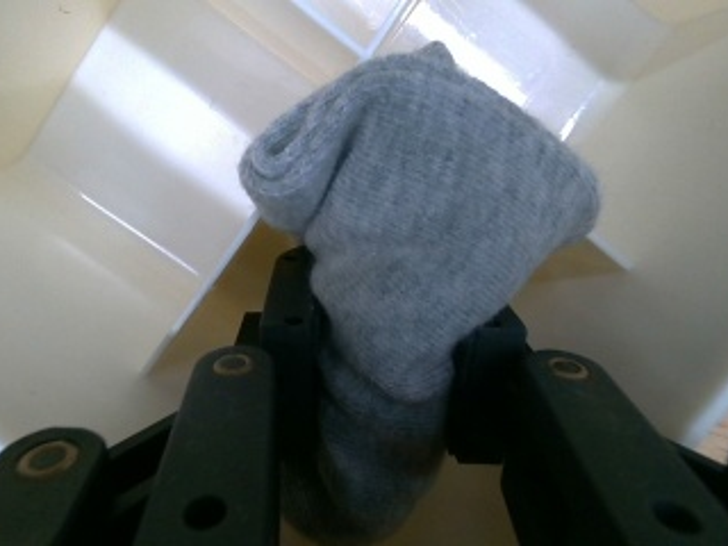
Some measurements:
The camera is separated from point (610, 55) by 5.1 in.
The depth at point (599, 285) is 3.7 in.
The direct distance between point (269, 78) and point (608, 30) works out to 3.4 in.
Point (599, 285) and point (619, 331) are 0.5 in apart.
Of point (481, 44) and point (685, 205), the more distant from the viewpoint is point (481, 44).
